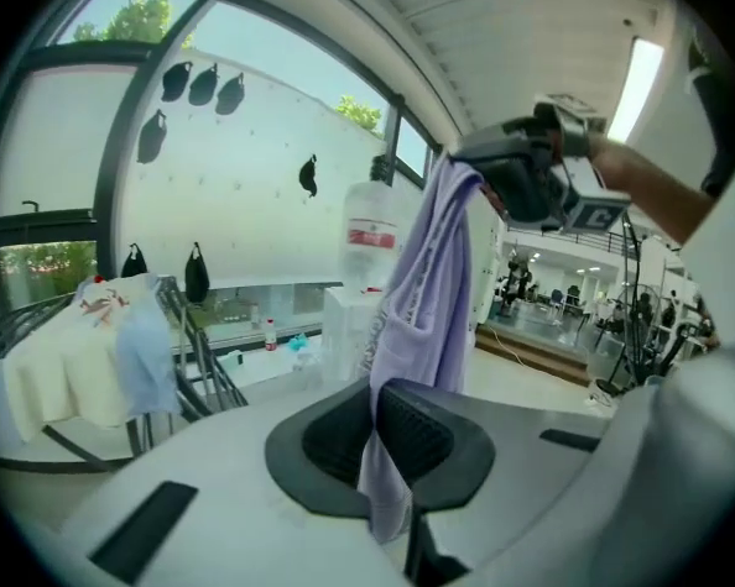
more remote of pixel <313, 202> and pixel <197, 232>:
pixel <313, 202>
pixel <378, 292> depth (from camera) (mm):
775
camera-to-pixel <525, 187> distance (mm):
132
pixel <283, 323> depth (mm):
1215
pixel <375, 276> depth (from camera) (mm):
743
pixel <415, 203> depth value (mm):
1836
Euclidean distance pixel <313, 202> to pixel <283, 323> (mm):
839
